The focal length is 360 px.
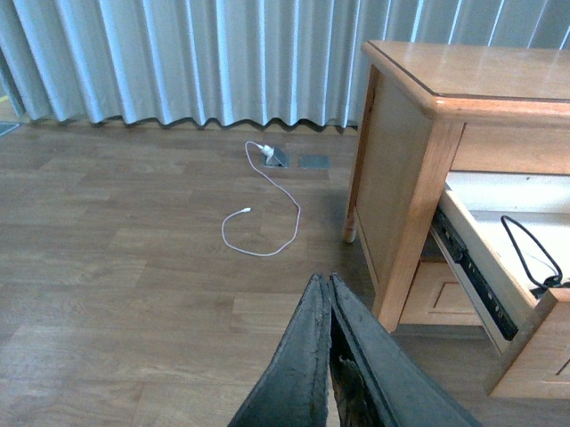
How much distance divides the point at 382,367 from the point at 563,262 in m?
0.546

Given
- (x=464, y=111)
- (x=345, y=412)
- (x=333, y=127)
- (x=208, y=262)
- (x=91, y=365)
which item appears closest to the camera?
(x=345, y=412)

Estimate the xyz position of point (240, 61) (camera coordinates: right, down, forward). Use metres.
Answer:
(-0.201, -0.706, 1.590)

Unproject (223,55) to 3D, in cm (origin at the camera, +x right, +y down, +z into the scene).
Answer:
(-26.8, -70.9, 153.4)

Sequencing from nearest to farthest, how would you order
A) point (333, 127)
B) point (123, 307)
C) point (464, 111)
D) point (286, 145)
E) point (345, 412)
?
point (345, 412)
point (464, 111)
point (123, 307)
point (286, 145)
point (333, 127)

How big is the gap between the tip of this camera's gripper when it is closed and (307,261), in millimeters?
853

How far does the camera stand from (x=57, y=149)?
1.528 meters

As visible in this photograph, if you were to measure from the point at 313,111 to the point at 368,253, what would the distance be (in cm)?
115.7

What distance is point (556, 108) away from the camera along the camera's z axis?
15.24 inches

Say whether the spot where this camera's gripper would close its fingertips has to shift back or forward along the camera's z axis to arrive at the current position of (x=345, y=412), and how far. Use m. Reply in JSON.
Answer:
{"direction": "back", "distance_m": 0.036}

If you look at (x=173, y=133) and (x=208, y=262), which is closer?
(x=208, y=262)

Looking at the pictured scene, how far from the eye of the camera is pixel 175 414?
1.979 feet

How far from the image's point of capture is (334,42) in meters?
1.549

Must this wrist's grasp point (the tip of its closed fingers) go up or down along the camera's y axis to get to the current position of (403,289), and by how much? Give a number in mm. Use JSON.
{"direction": "down", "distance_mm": 93}

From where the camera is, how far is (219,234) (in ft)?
3.406

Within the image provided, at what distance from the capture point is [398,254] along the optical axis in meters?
0.528

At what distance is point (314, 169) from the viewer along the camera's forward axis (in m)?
1.411

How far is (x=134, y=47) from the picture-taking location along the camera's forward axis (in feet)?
5.019

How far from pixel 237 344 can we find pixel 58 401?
12.84 inches

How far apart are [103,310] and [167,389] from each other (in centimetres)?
26.7

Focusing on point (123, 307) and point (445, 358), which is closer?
point (445, 358)

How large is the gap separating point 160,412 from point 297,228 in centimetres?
61.1

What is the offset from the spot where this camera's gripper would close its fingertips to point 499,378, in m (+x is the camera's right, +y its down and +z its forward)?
(0.198, 0.133, 0.238)

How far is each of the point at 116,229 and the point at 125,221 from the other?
0.144ft

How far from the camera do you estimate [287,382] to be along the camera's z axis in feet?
0.211

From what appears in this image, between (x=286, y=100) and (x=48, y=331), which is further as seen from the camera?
(x=286, y=100)

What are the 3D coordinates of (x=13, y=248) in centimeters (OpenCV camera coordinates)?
(-74.3, 8.2, 96.5)
